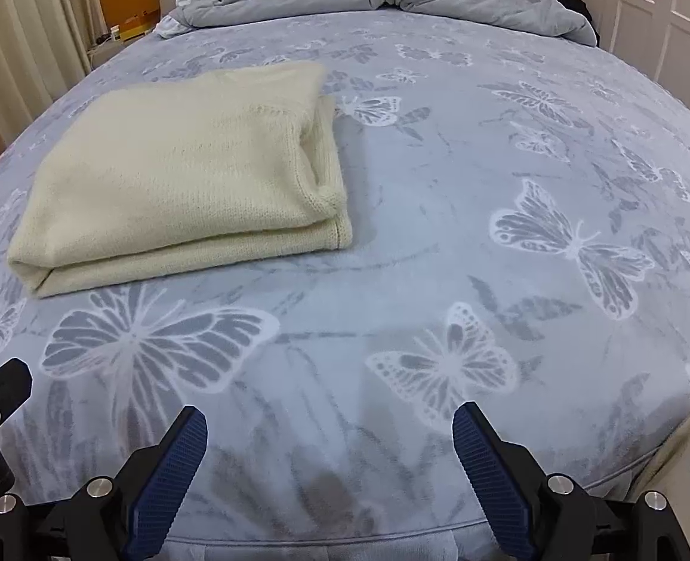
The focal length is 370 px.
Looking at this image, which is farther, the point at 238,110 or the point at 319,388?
the point at 238,110

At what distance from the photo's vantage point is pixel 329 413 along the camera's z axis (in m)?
0.162

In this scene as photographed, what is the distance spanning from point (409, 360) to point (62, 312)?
0.230m

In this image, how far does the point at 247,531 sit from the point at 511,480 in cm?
12.2

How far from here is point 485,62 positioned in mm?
523

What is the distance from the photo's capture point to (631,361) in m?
0.167

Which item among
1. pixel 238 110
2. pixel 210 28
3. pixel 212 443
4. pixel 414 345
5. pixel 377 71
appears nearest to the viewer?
pixel 212 443

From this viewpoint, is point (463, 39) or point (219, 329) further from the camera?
point (463, 39)

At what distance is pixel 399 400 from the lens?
165 mm

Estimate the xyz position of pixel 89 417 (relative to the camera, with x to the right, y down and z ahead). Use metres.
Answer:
(-0.139, 0.072, 0.157)

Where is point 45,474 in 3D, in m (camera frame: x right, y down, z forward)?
(-0.171, 0.106, 0.136)

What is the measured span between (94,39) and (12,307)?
2286mm

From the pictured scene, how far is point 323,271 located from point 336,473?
115 millimetres

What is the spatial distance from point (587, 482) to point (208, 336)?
0.710 feet

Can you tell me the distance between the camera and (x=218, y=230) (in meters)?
0.204

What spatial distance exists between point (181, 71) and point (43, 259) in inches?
20.71

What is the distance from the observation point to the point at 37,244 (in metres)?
0.187

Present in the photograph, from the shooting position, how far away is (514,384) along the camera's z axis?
167 millimetres

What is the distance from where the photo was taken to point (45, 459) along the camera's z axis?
14.1cm

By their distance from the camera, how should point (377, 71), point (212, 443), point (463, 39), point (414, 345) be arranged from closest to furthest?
point (212, 443) → point (414, 345) → point (377, 71) → point (463, 39)

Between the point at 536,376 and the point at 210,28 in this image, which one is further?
the point at 210,28

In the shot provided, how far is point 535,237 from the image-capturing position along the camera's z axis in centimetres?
23.5

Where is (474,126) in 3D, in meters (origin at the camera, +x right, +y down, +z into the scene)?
(0.133, -0.160, 0.342)
